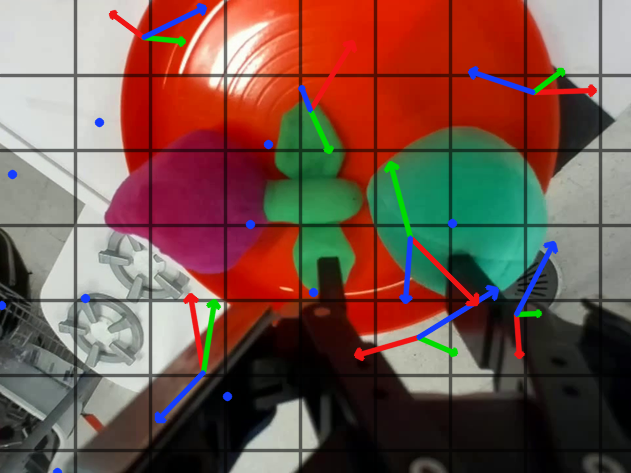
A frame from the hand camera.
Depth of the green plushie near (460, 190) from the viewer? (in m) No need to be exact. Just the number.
0.16
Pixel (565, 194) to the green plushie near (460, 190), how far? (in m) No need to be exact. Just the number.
0.97
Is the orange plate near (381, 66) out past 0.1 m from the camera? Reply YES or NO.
YES
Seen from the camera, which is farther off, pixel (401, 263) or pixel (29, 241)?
pixel (29, 241)
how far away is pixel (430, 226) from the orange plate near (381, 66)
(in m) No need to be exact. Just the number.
0.08
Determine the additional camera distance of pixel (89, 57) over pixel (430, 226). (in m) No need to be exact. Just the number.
0.06
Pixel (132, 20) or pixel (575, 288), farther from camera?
pixel (575, 288)
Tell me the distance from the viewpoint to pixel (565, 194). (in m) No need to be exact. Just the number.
1.01
